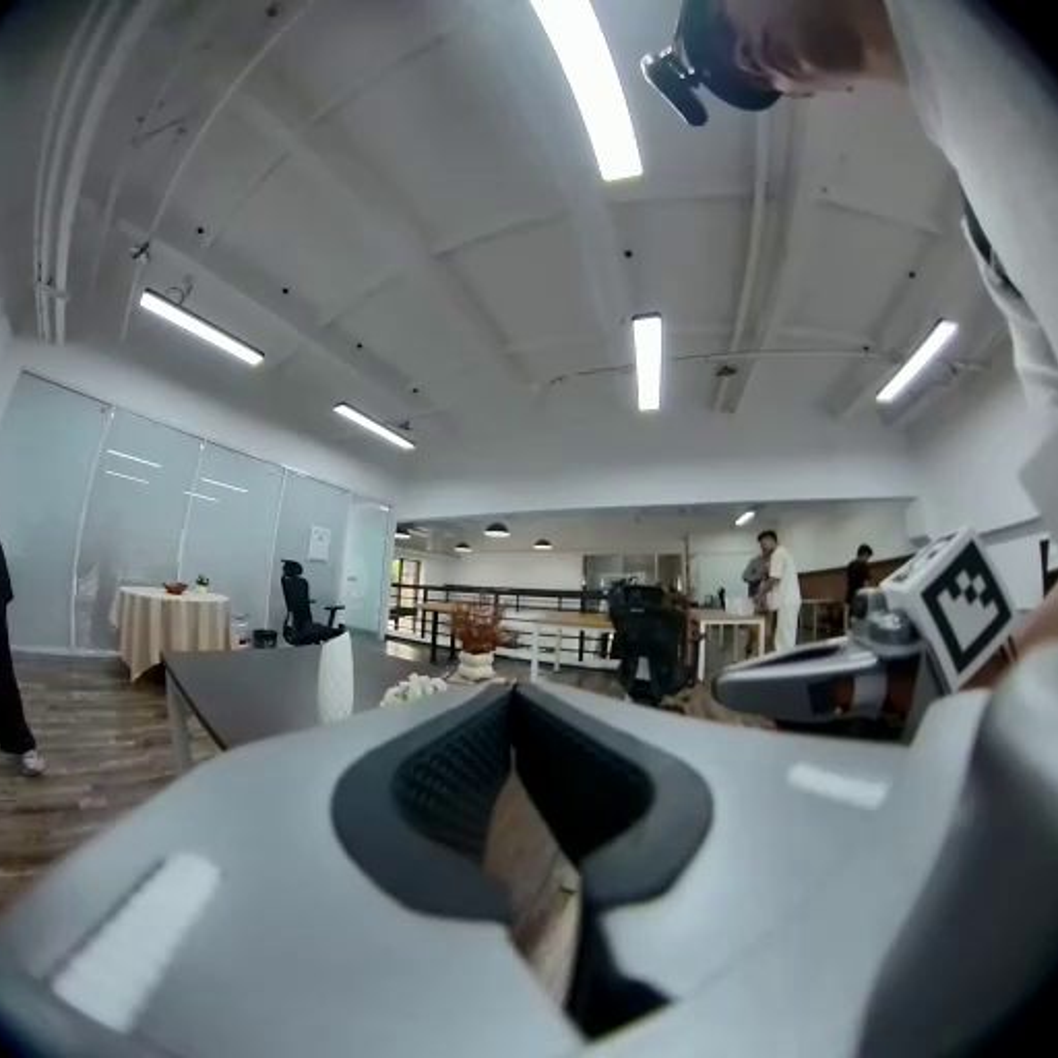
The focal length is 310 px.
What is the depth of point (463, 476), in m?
4.96
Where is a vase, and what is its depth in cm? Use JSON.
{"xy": [476, 666], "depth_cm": 87.9}
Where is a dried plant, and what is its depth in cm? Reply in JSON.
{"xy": [476, 623], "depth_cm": 89.5}
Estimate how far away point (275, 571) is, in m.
3.38
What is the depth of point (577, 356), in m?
3.36
